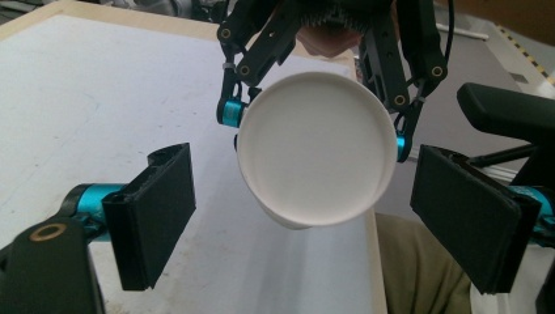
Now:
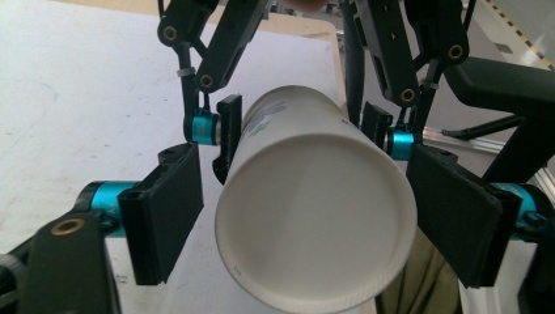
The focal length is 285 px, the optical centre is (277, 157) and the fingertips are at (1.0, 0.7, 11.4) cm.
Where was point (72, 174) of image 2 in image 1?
[110, 176]
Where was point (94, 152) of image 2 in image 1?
[130, 157]
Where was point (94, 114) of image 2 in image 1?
[131, 123]
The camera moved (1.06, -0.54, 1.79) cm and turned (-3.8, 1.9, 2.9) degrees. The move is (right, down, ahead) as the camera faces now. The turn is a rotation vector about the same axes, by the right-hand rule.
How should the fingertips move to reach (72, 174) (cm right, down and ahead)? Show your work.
Same point in image 1: (110, 176)
Lens distortion: small
Without the rotation = (110, 176) rotated by (3.8, -1.9, -2.9) degrees = (98, 166)
Disparity in x = 98 - 72 = 26 px
Pixels from centre = 98 - 277 = -179 px
Depth = (focal length · move right - pixels from centre · move ahead) / disparity = (285 · 1.06 - (-179) · 1.79) / 26 = (302.1 - (-320.41)) / 26 = 622.51 / 26 = 23.9 cm
Right of the camera ≈ -17.4 cm
Down from the camera ≈ 1.5 cm
Offset = (right, down, depth) - fingertips = (-17.4, 1.5, 23.9) - (1.0, 0.7, 11.4) = (-18.4, 0.8, 12.5) cm
Is that point where the fingertips would close? no
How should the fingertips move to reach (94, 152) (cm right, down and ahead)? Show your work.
Same point in image 1: (130, 157)
Lens distortion: small
Without the rotation = (130, 157) rotated by (3.8, -1.9, -2.9) degrees = (117, 146)
Disparity in x = 117 - 94 = 23 px
Pixels from centre = 117 - 277 = -160 px
Depth = (focal length · move right - pixels from centre · move ahead) / disparity = (285 · 1.06 - (-160) · 1.79) / 23 = (302.1 - (-286.4)) / 23 = 588.5 / 23 = 25.6 cm
Right of the camera ≈ -16.6 cm
Down from the camera ≈ -0.4 cm
Offset = (right, down, depth) - fingertips = (-16.6, -0.4, 25.6) - (1.0, 0.7, 11.4) = (-17.6, -1.1, 14.2) cm
Is that point where the fingertips would close? no
